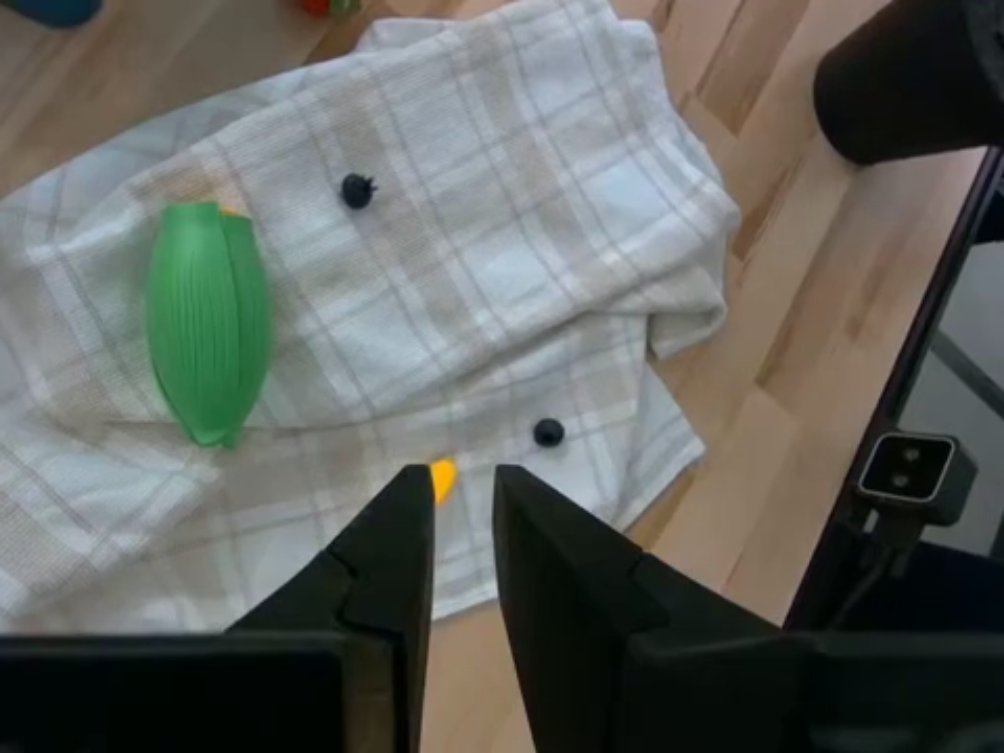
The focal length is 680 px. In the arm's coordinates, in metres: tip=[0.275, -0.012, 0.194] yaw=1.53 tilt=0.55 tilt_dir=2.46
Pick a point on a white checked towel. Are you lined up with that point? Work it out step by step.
White checked towel: at (480, 300)
Where the gripper would land: (282, 463)
Gap right in the picture ≈ 0.092 m
Gap up in the picture ≈ 0.077 m
Picture right, in the arm's axes = (cos(yaw), sin(yaw)) = (cos(1.53), sin(1.53)) = (0.041, 0.999)
Picture up, in the arm's axes = (-sin(yaw), cos(yaw)) = (-0.999, 0.041)
Move = gap right × picture right + gap up × picture up = 0.092 × (0.041, 0.999) + 0.077 × (-0.999, 0.041) = (-0.073, 0.095) m
Target = tip + move = (0.275, -0.012) + (-0.073, 0.095) = (0.202, 0.083) m
Length of the move = √((-0.073)² + 0.095²) = 0.120 m
Lined up (within 0.02 m)? 0.120 ≥ 0.02, so no
